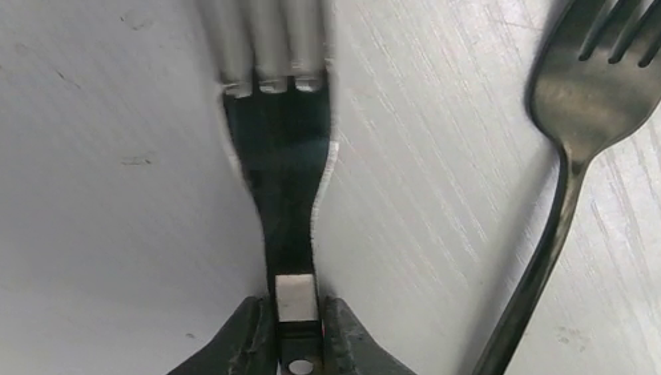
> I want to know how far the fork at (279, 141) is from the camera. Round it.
The camera is separated from the fork at (279, 141) by 12 cm.
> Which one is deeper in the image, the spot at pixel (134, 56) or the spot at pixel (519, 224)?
Given the spot at pixel (519, 224) and the spot at pixel (134, 56), the farther one from the lens is the spot at pixel (519, 224).
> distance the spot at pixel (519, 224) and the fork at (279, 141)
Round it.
The fork at (279, 141) lies at a distance from the spot at pixel (519, 224) of about 6 cm.
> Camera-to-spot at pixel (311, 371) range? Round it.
The distance from the camera to the spot at pixel (311, 371) comes out to 15 cm.
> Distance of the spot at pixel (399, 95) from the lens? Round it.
Seen from the camera, the spot at pixel (399, 95) lies at a depth of 12 cm.
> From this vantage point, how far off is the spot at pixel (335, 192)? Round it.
From where the picture was taken, the spot at pixel (335, 192) is about 13 cm away.
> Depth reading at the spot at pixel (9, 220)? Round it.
Seen from the camera, the spot at pixel (9, 220) lies at a depth of 13 cm.
